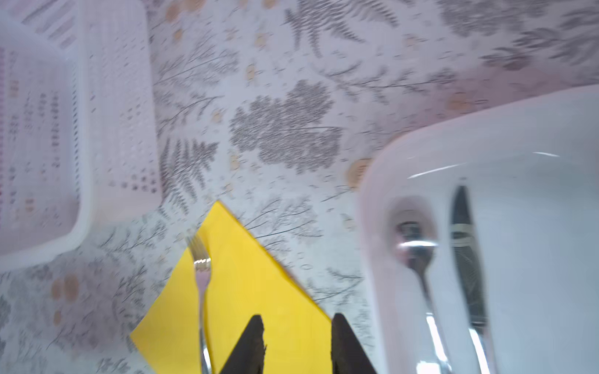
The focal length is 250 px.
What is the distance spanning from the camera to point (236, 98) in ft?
0.928

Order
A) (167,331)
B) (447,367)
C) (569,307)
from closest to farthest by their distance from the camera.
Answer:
1. (569,307)
2. (447,367)
3. (167,331)

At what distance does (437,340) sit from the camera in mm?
190

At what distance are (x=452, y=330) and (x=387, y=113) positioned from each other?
170mm

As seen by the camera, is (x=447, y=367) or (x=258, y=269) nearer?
(x=447, y=367)

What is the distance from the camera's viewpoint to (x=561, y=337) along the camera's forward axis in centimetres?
16.2

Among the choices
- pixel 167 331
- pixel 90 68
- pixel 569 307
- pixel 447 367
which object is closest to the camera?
pixel 569 307

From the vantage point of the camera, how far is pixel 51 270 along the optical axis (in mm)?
392

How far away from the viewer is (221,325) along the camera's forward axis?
0.262 m

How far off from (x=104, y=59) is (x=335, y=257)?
298 mm

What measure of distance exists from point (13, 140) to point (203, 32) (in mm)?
308

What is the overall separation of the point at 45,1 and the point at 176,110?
0.263 meters

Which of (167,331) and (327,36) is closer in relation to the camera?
(327,36)

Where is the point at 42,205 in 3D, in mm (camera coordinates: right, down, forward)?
(-373, 25, 355)

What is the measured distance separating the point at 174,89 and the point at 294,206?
0.728ft

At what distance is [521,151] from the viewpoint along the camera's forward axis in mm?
181

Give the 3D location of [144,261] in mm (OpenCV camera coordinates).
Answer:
(-199, 90, 316)

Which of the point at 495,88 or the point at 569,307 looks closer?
the point at 569,307

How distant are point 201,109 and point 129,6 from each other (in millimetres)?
158

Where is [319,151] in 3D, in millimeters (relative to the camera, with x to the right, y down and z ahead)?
(19, -32, 240)

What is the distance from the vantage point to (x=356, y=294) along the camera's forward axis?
8.50 inches

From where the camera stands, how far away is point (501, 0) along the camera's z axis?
7.67 inches

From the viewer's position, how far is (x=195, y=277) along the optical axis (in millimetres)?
279
